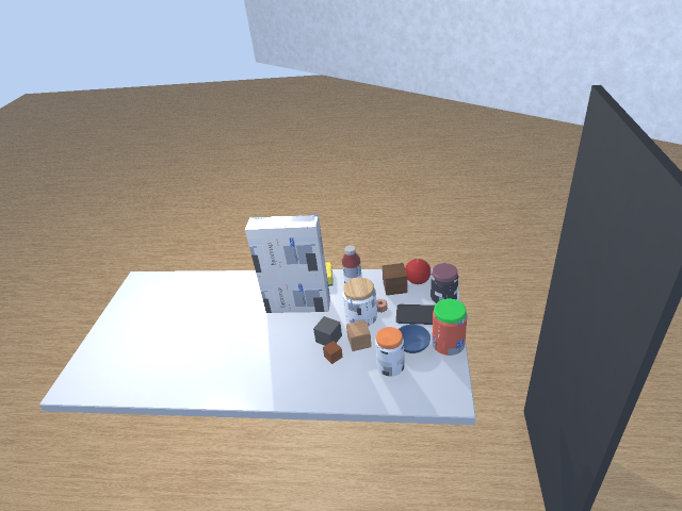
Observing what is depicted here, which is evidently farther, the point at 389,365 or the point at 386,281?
the point at 386,281

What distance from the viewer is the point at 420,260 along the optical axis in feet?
4.73

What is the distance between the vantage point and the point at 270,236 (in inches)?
49.62

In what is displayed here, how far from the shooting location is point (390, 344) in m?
1.14

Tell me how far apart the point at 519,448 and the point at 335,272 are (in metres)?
0.96

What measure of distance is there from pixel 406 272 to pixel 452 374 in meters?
0.35

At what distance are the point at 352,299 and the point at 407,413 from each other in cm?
31.9

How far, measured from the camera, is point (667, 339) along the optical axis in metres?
2.12

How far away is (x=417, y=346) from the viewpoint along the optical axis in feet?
4.16

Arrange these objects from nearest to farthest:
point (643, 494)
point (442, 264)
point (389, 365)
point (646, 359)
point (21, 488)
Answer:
1. point (646, 359)
2. point (389, 365)
3. point (442, 264)
4. point (643, 494)
5. point (21, 488)

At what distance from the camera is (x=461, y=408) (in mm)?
1116

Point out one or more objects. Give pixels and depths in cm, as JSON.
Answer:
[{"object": "box", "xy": [289, 263], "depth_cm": 130.9}, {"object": "jar", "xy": [449, 327], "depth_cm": 117.4}, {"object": "cube", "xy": [394, 279], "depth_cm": 140.5}]

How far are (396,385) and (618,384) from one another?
0.47 m

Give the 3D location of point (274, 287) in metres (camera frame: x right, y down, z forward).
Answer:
(-0.183, 0.089, 1.365)

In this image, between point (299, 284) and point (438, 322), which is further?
point (299, 284)

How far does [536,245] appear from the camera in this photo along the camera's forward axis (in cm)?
272.1

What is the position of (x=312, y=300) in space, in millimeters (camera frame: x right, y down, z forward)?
(-79, 126, 1384)

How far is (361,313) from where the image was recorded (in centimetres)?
130.6
